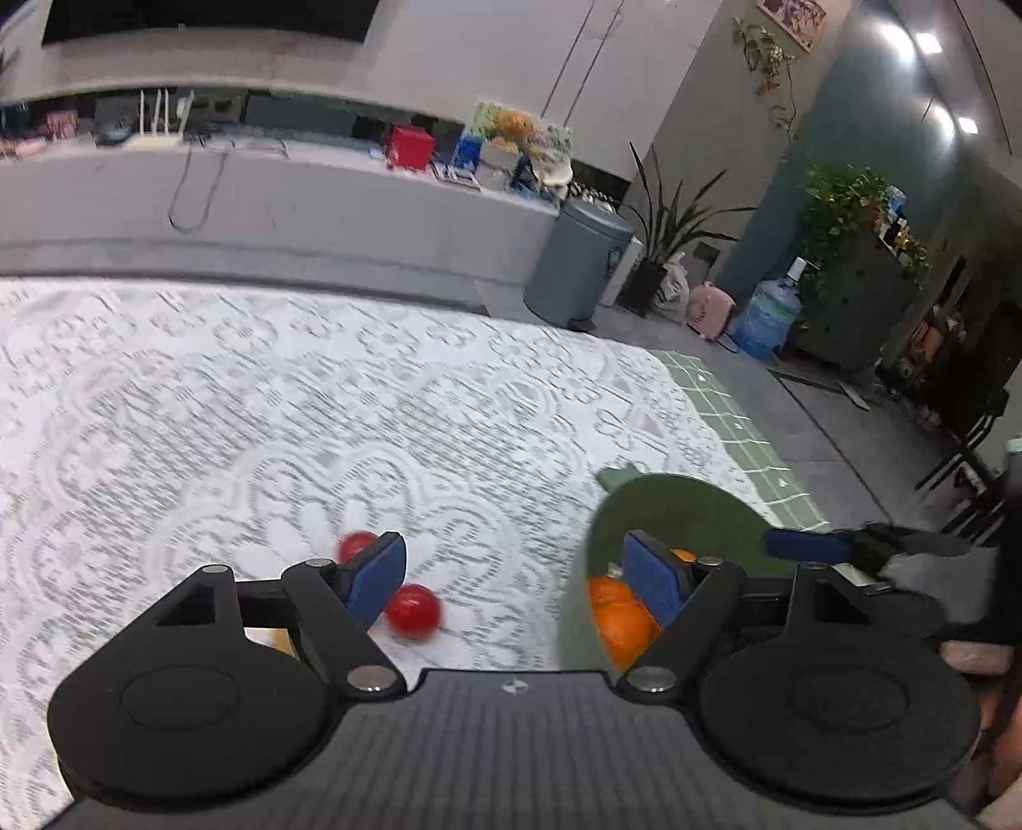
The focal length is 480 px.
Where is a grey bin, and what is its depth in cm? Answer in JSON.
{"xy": [580, 257], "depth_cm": 142.3}
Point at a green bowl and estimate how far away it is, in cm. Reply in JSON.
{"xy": [690, 514], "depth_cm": 31.4}
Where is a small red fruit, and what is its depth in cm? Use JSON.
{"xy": [413, 609], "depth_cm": 23.0}
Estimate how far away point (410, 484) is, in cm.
32.2
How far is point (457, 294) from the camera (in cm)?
148.3
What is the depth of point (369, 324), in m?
0.448
